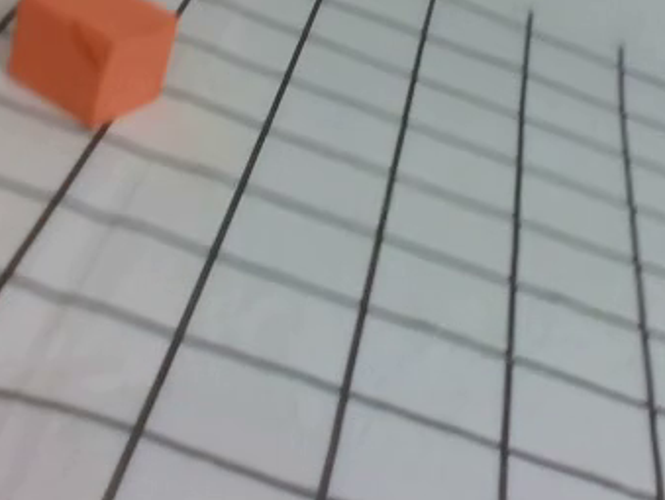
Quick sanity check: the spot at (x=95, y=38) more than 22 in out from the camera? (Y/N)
N
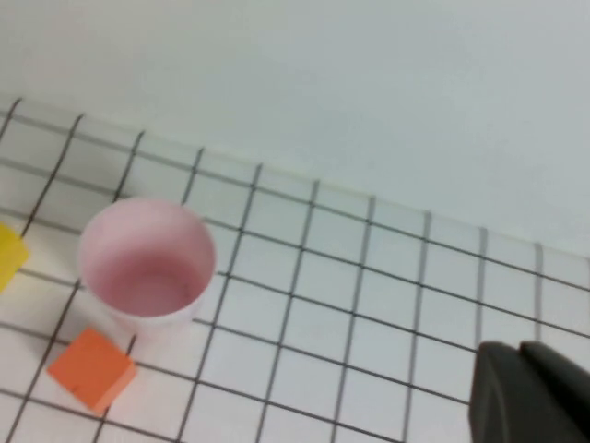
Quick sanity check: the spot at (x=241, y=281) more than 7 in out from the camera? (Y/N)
Y
